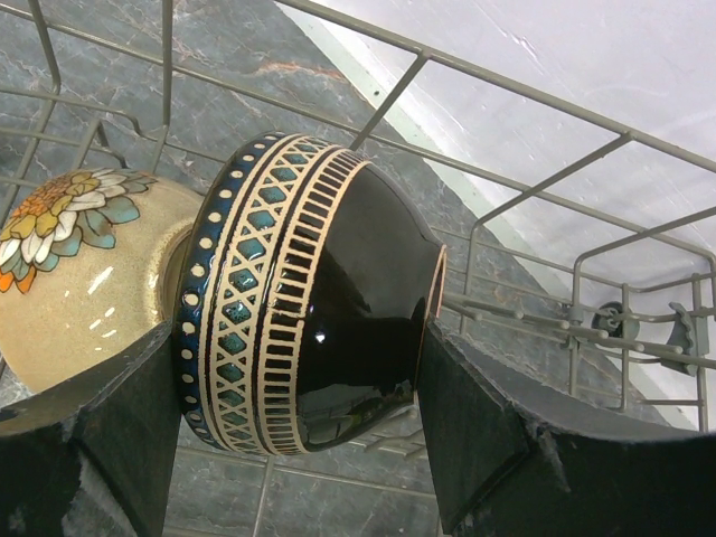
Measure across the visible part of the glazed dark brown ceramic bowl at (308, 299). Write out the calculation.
Actual size ≈ 8.9 cm
Edges: (268, 453), (346, 148)
Apparent size = √((346 − 268)² + (453 − 148)²) = 315 px
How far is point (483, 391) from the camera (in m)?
0.09
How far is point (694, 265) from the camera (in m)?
0.33
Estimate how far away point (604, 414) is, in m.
0.07
